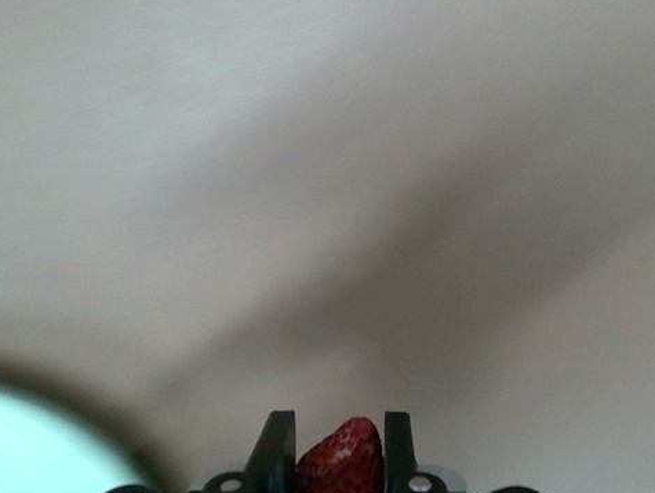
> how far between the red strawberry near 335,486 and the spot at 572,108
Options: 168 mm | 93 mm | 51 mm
168 mm
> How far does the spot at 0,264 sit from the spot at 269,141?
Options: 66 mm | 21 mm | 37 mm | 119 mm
119 mm
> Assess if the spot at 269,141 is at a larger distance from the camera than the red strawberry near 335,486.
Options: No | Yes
Yes
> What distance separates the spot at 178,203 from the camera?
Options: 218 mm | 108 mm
218 mm
